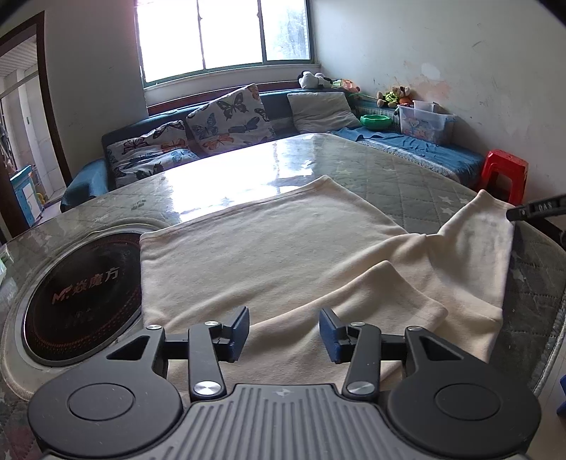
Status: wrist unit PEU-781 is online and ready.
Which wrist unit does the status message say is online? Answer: The wrist unit that is online is PEU-781.
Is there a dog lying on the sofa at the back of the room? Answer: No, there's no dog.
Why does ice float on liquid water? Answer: Ice floats because water expands as it freezes, making it less dense than liquid water.
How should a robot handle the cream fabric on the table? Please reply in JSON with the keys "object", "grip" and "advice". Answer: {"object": "cream fabric", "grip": "gentle pinch at an edge", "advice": "Lift it slowly and keep it from snagging or bunching up."}
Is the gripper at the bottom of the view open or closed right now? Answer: The gripper is open, with its black fingers spread apart.
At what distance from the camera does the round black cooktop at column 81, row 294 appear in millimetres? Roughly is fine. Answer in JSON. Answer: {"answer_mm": 251}
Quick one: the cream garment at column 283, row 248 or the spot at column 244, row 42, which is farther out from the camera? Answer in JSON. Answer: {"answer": "spot at column 244, row 42"}
